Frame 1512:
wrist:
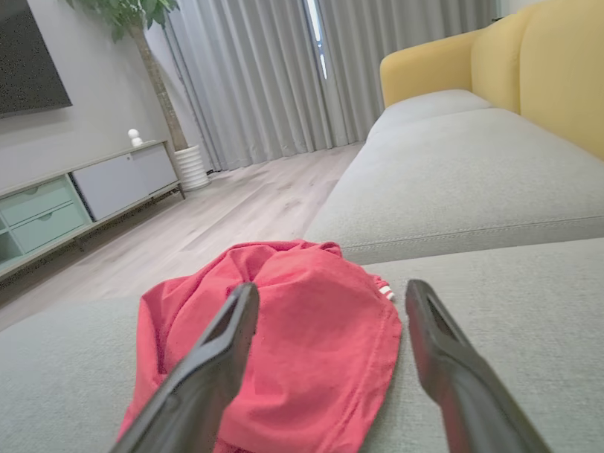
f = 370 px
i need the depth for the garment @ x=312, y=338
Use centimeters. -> 22.9
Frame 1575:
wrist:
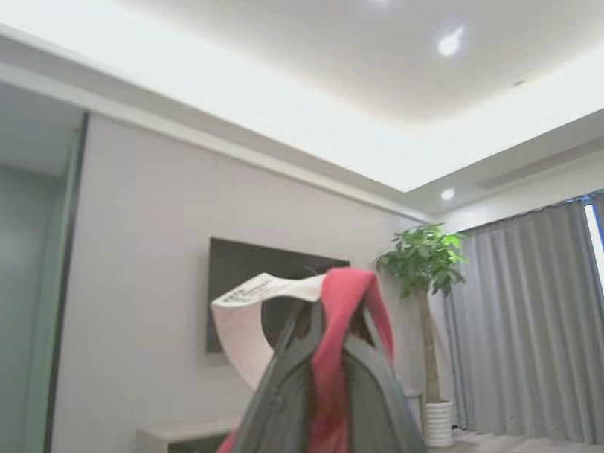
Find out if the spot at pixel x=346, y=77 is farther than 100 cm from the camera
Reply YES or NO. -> YES
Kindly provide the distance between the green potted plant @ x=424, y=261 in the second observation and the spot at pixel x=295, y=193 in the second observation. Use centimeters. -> 125.7
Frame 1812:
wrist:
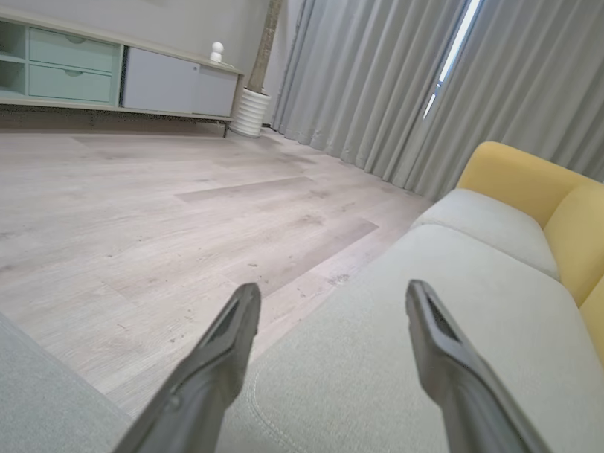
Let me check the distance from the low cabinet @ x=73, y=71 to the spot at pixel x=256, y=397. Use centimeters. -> 197.4
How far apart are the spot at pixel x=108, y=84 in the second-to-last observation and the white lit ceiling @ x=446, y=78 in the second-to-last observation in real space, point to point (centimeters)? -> 200.8
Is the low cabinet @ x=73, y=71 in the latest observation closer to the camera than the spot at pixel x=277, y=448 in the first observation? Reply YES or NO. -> NO
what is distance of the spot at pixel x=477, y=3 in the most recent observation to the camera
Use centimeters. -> 285.0
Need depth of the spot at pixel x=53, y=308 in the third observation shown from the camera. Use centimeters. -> 88.9
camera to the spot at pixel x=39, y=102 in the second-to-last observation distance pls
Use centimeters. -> 220.6
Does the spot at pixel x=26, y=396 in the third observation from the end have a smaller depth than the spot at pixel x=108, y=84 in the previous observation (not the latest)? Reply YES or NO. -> YES
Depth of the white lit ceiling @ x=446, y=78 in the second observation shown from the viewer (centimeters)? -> 231.2
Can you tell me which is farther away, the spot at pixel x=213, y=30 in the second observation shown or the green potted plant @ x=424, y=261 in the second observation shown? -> green potted plant @ x=424, y=261 in the second observation shown
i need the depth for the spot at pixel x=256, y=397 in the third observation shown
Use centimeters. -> 42.8
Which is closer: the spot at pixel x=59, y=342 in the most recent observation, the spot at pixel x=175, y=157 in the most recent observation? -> spot at pixel x=59, y=342 in the most recent observation
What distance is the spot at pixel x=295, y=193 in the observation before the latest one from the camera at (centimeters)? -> 294.9
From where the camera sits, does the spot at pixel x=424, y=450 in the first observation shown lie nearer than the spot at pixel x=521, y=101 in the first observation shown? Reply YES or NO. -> YES
